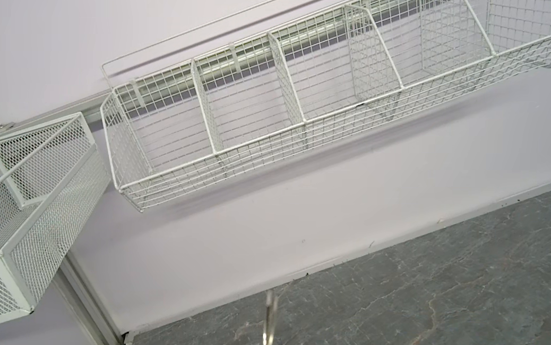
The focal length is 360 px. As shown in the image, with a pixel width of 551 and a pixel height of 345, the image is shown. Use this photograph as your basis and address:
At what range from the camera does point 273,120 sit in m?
0.571

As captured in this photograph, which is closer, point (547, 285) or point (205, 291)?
point (547, 285)

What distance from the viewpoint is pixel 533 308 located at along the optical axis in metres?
0.486

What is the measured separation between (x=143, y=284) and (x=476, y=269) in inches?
21.95

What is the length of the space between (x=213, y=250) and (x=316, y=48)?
36.5 cm

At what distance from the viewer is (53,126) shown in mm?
486

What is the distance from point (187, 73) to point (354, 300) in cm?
41.1

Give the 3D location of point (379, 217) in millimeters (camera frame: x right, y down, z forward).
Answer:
(190, 78, 676)

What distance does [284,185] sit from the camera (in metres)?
0.625

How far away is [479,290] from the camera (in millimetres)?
531

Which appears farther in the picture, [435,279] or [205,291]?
[205,291]

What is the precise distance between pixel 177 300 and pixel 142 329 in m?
0.078

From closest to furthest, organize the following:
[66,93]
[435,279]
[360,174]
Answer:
[66,93]
[435,279]
[360,174]

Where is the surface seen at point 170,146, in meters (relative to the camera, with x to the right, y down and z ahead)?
(-0.166, -0.038, 0.552)

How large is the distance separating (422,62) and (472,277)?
1.028 feet

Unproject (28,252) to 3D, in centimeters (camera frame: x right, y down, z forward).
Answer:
(-21.9, 6.7, 30.3)

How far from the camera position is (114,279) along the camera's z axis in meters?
0.630

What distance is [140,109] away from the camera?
51.9 cm

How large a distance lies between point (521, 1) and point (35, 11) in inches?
27.14

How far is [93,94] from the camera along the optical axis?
1.644 ft

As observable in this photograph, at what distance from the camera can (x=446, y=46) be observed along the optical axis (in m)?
0.569

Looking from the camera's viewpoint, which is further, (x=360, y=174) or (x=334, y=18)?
(x=360, y=174)

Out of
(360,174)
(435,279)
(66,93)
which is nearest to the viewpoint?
(66,93)
